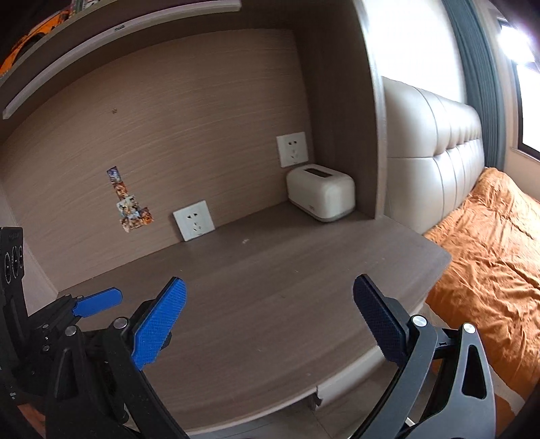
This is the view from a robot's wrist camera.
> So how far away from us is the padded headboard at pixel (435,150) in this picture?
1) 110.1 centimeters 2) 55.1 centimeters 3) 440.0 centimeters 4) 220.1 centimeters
2
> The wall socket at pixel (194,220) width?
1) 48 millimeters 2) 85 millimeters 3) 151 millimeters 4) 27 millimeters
2
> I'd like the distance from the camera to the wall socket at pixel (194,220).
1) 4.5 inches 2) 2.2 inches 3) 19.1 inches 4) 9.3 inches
3
